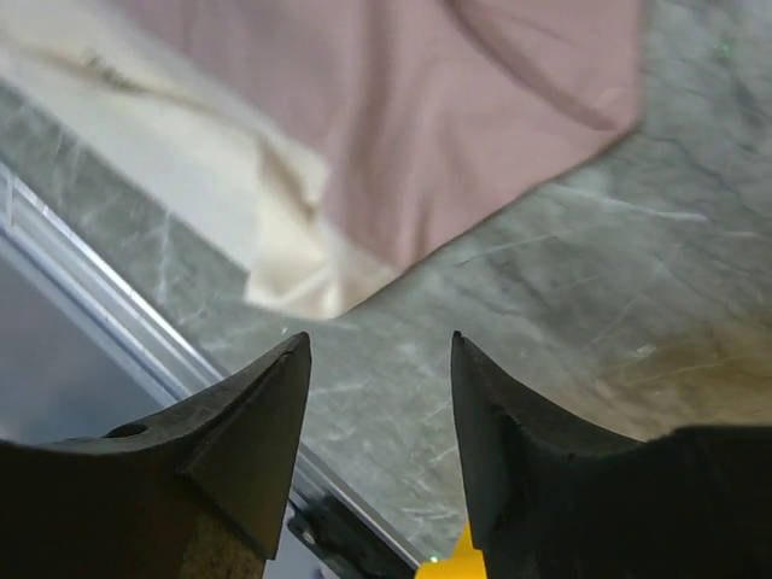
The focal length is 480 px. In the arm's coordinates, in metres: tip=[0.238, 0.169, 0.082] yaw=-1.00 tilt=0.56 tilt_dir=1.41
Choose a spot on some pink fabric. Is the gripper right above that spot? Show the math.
Pink fabric: at (440, 107)
Spot straight below the gripper: (451, 259)
Gap right in the picture ≈ -0.006 m
Gap up in the picture ≈ 0.061 m
Picture right, in the arm's axes = (cos(yaw), sin(yaw)) = (cos(-1.00), sin(-1.00)) = (0.540, -0.841)
Picture up, in the arm's axes = (-sin(yaw), cos(yaw)) = (0.841, 0.540)
Move = gap right * picture right + gap up * picture up = -0.006 * (0.540, -0.841) + 0.061 * (0.841, 0.540) = (0.048, 0.038) m
Goal = tip + move = (0.238, 0.169) + (0.048, 0.038) = (0.286, 0.207) m
Distance to move = sqrt(0.048^2 + 0.038^2) = 0.061 m
Lined up (within 0.02 m)? 0.061 >= 0.02, so no
